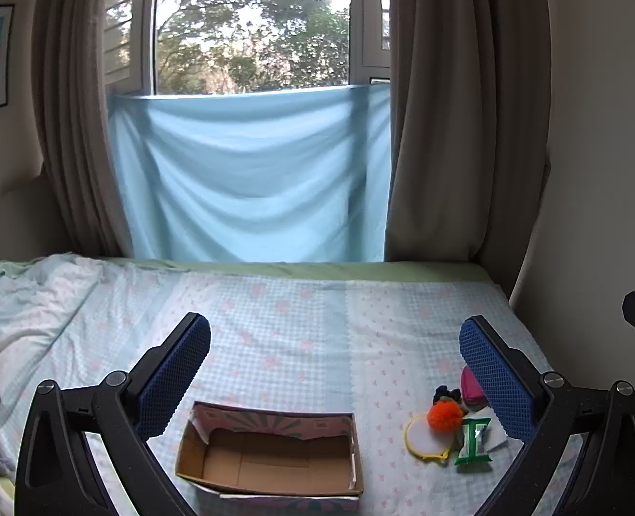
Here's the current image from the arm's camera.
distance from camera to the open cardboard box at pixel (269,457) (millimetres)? about 500 millimetres
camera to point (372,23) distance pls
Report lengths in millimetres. about 831 millimetres
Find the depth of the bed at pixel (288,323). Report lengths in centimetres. about 84.4 centimetres
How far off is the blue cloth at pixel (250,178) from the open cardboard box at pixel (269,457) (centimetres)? about 100.4 centimetres
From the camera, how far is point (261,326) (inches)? about 32.9 inches
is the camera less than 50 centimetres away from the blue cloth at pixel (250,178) nope
